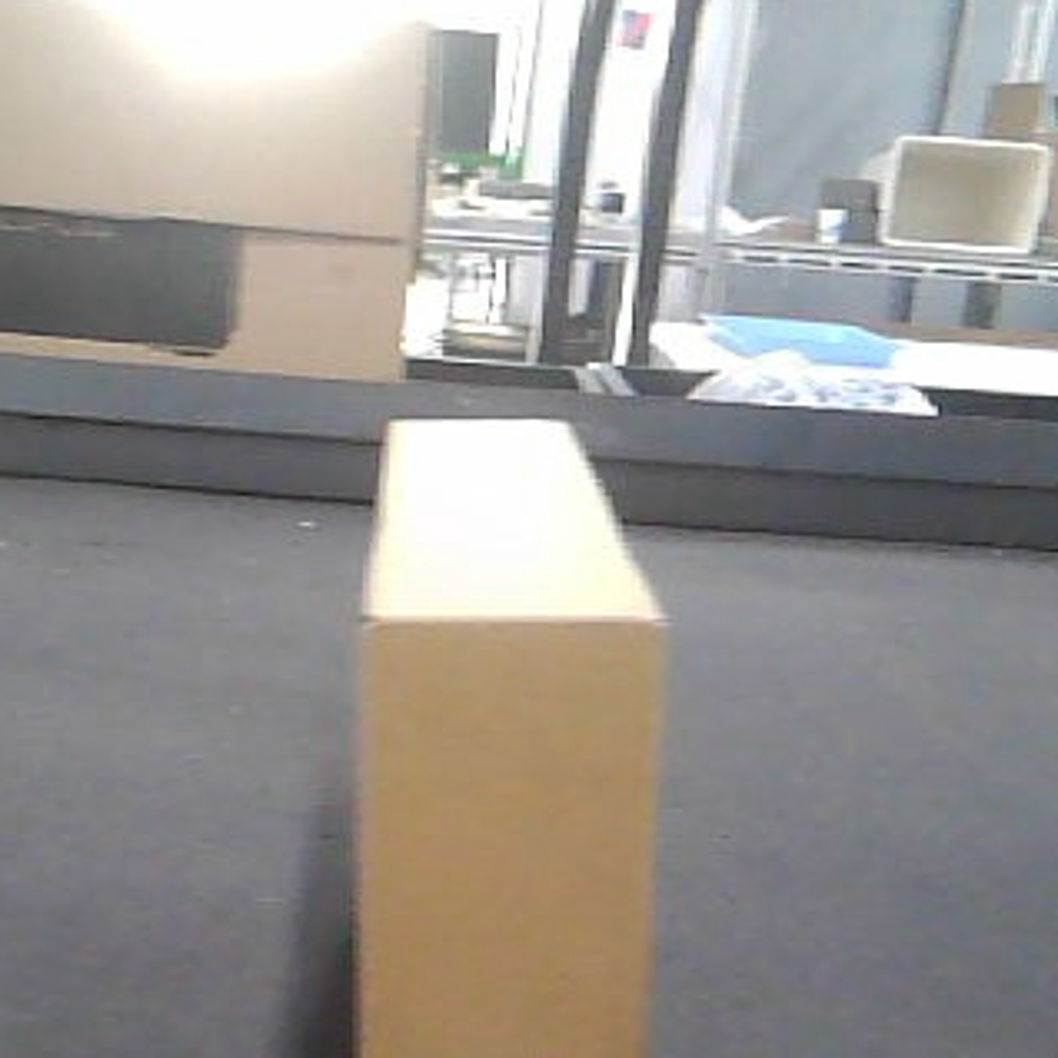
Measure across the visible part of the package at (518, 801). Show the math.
Physical size ≈ 5.4 cm
Edges: (356, 793), (658, 808)
Apparent size = √((658 - 356)² + (808 - 793)²) = 302 px
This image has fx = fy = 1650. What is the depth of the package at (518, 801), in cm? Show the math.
Distance = focal length · physical size / apparent size = 1650 · 5.4 / 302 = 29.5 cm
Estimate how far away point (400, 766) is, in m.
0.29
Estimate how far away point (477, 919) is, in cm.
30.0
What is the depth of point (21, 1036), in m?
0.43
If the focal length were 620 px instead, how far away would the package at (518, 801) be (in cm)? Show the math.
Distance = focal length · physical size / apparent size = 620 · 5.4 / 302 = 11.1 cm
